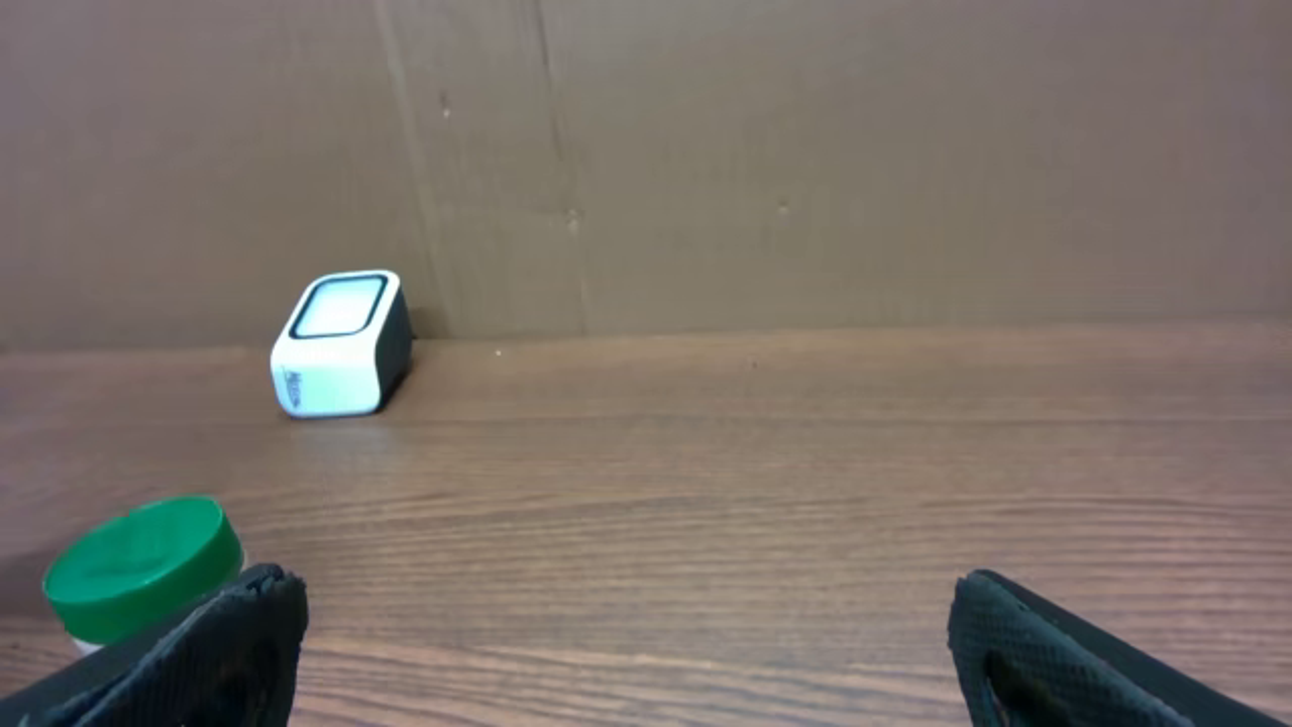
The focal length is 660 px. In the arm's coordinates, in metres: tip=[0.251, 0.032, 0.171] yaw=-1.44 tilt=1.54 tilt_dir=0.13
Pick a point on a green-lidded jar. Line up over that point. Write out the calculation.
Green-lidded jar: at (158, 554)
Going straight down, the gripper lands: below the picture
Offset right in the picture ~ -0.216 m
Offset up in the picture ~ 0.139 m
Picture right, in the arm's axes = (cos(yaw), sin(yaw)) = (cos(-1.44), sin(-1.44)) = (0.130, -0.991)
Picture up, in the arm's axes = (-sin(yaw), cos(yaw)) = (0.991, 0.130)
Move = offset right * picture right + offset up * picture up = -0.216 * (0.130, -0.991) + 0.139 * (0.991, 0.130) = (0.110, 0.232) m
Goal = tip + move = (0.251, 0.032) + (0.110, 0.232) = (0.361, 0.264) m
Length of the move = sqrt(0.110**2 + 0.232**2) = 0.257 m
Lined up to begin with (within 0.02 m)? 0.257 >= 0.02, so no
